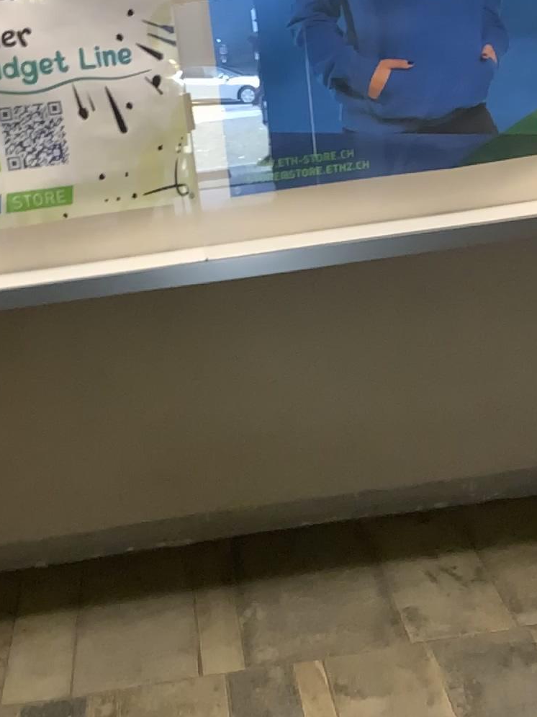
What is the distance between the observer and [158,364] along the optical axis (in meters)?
2.82

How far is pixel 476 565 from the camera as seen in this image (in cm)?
274

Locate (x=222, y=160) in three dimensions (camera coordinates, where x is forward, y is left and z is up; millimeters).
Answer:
(2615, 104, 452)

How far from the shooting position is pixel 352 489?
117 inches

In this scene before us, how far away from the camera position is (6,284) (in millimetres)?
2549

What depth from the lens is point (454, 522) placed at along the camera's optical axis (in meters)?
2.95

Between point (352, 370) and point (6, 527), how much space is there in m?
0.95

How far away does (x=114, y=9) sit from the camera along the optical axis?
8.11ft

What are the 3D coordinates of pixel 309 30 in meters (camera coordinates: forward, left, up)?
(2.53, -0.09, 0.73)

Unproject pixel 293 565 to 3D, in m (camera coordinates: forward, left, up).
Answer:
(2.83, -0.06, -0.50)

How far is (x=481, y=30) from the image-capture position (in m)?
2.58

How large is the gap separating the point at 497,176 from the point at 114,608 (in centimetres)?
136

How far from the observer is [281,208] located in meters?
2.67

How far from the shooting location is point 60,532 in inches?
116

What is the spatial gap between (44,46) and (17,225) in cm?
41
